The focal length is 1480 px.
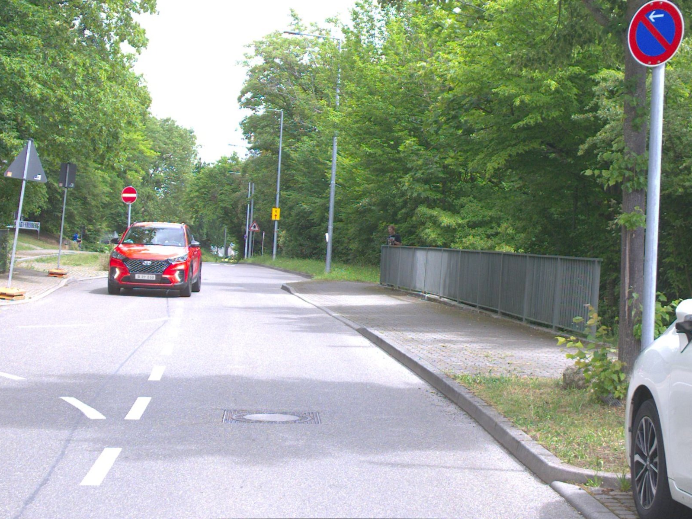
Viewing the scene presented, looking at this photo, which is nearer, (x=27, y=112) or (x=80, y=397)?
(x=80, y=397)

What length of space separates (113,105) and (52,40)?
262 cm

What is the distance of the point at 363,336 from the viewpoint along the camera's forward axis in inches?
844

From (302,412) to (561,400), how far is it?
85.7 inches

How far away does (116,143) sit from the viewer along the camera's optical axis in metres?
38.6

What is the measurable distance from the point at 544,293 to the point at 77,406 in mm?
12238

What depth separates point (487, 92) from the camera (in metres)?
22.3

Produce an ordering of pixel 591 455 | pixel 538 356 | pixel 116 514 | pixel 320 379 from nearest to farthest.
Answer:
pixel 116 514 < pixel 591 455 < pixel 320 379 < pixel 538 356

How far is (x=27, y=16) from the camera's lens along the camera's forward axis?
36239 mm

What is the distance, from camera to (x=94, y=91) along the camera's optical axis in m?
34.5

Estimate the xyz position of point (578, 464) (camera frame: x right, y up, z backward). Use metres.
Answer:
(1.45, -1.27, -9.25)

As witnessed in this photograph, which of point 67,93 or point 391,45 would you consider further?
point 391,45

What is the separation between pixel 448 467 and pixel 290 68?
6800 cm

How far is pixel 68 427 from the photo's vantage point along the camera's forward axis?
1135cm

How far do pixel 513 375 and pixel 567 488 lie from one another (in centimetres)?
629

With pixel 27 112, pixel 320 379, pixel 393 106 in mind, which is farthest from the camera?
pixel 393 106

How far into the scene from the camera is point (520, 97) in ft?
69.9

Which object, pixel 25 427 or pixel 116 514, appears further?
pixel 25 427

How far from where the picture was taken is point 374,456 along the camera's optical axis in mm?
10195

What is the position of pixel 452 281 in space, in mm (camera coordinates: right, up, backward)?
(2302, -470, -32145)

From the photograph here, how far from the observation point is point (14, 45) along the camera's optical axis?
3242 centimetres

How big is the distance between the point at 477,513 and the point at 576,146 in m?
15.1

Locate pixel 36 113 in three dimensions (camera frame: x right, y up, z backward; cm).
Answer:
(-697, 326, -3321)
